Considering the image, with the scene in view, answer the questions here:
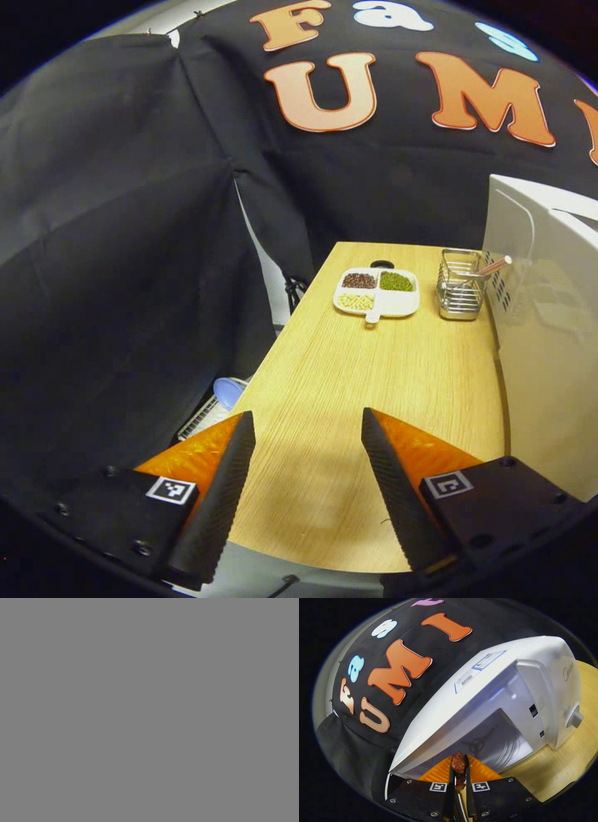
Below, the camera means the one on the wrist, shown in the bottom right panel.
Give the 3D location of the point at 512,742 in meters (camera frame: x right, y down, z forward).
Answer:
(0.177, 0.103, 0.221)

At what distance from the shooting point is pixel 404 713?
1.748 feet

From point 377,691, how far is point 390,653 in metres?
0.25

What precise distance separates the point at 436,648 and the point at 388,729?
62.8 cm

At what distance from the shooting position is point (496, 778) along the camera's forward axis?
65 mm

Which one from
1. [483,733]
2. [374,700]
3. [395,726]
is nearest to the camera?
[483,733]

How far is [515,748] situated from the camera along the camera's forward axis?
0.20m

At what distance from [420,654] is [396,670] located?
0.509ft

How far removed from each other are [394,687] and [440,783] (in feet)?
1.75

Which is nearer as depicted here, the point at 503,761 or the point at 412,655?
the point at 503,761

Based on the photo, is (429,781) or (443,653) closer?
(429,781)

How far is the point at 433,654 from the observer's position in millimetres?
406

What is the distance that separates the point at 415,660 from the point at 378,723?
518 mm

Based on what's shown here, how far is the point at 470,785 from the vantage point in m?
0.06

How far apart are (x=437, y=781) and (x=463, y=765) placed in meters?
0.04

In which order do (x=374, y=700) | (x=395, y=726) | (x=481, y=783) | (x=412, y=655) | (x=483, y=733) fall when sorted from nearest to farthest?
(x=481, y=783), (x=483, y=733), (x=412, y=655), (x=374, y=700), (x=395, y=726)

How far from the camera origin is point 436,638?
1.186 feet

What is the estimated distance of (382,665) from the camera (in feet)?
1.32

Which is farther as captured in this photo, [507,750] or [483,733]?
[483,733]

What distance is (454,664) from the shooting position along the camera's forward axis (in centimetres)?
43.0

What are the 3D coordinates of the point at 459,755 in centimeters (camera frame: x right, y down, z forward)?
(1.3, 6.9, 12.1)

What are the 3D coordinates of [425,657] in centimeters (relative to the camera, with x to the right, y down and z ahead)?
(-11.7, -28.5, 41.1)

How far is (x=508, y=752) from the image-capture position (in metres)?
0.21
